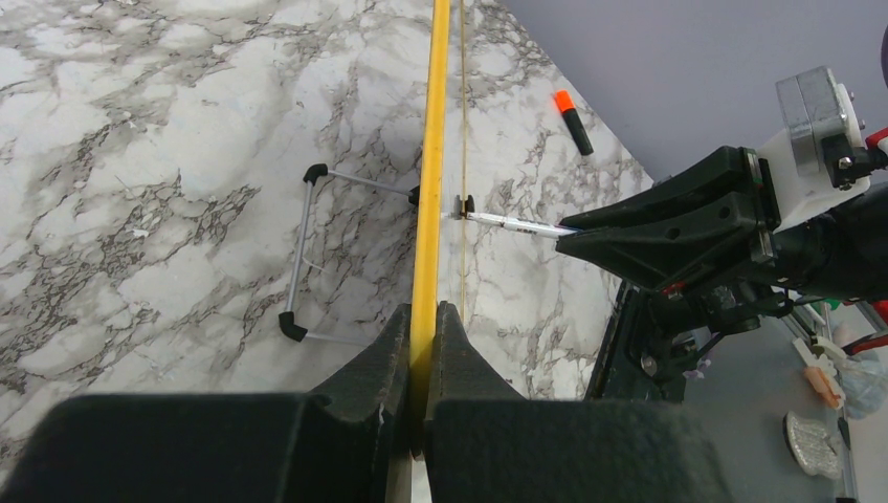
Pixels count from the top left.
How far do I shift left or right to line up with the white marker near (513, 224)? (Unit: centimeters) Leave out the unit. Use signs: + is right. 5.7
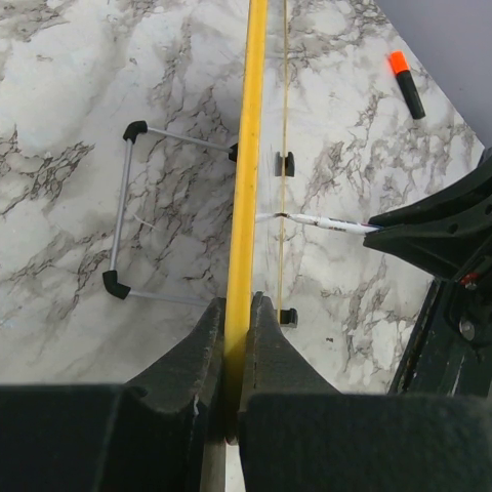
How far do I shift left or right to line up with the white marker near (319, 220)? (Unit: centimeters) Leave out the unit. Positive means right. 7.0
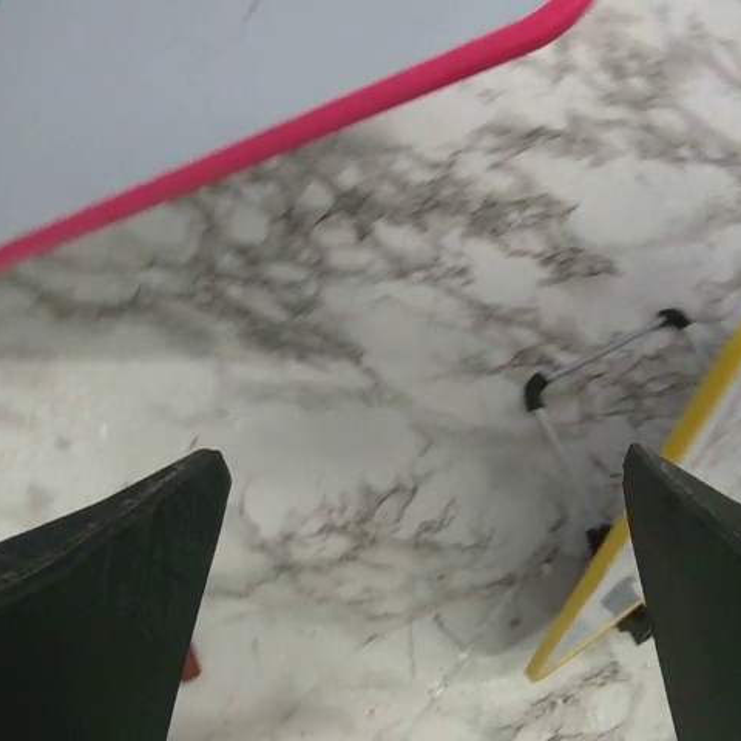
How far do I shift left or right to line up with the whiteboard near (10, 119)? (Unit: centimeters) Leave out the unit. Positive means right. -12.8
